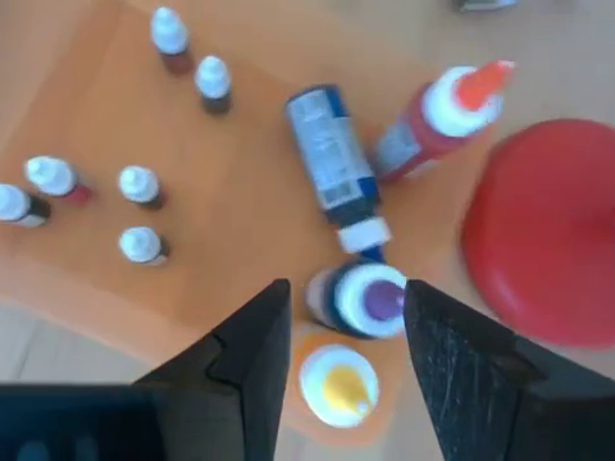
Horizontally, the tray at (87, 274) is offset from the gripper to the left.
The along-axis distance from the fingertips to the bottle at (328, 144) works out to 13.6 cm.
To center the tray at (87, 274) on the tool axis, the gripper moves 13.2 cm left and 5.1 cm down.
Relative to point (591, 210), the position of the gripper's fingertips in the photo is lower.
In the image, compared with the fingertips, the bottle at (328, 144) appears higher.
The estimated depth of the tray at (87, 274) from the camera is 23.4 cm.
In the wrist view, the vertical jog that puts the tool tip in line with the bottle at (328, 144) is 1.9 cm up.
